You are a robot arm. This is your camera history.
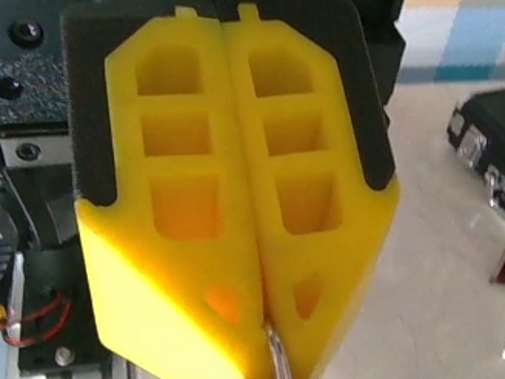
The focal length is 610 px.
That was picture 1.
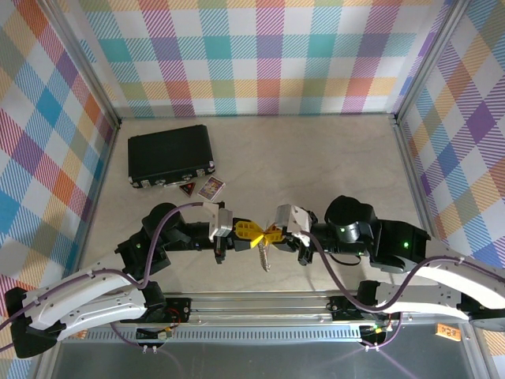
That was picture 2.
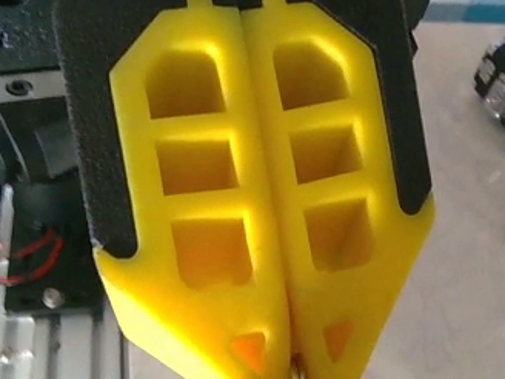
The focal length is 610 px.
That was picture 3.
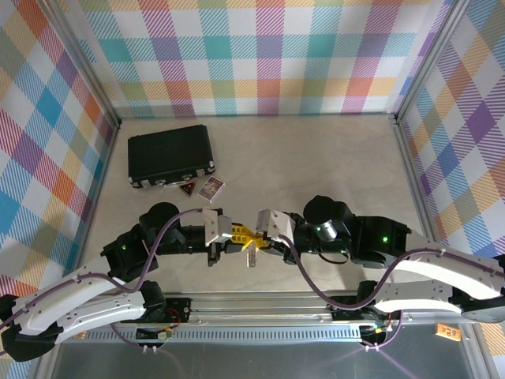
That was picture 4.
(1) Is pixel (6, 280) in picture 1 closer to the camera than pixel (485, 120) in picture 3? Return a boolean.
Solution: true
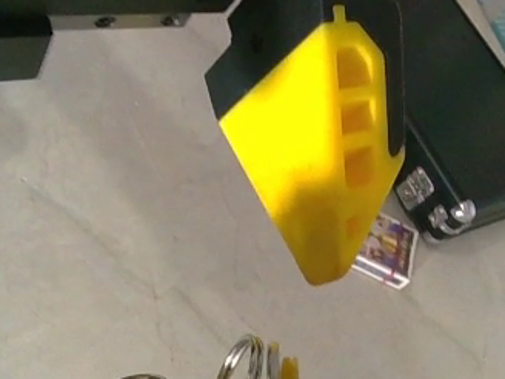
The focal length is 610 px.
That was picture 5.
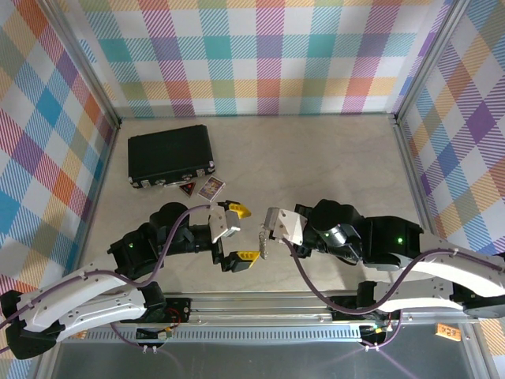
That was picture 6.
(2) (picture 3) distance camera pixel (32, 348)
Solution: 0.422 m
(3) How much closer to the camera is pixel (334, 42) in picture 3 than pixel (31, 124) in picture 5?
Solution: 0.412 m
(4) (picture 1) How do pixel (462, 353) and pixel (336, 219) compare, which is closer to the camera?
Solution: pixel (336, 219)
